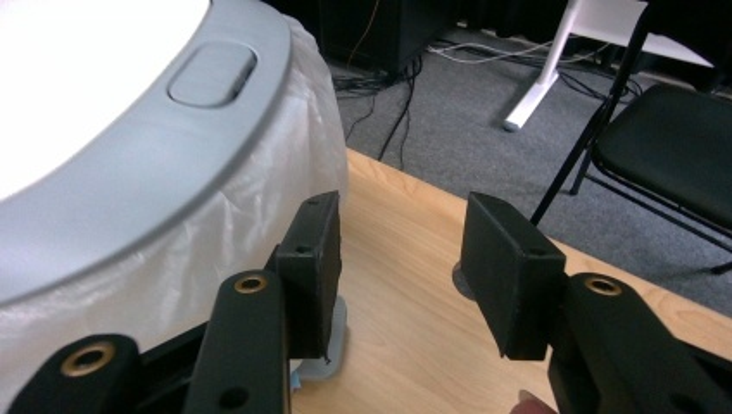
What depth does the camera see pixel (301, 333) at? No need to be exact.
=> 78 millimeters
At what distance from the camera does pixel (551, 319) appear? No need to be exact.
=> 76 millimeters
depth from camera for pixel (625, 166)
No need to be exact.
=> 708 millimeters
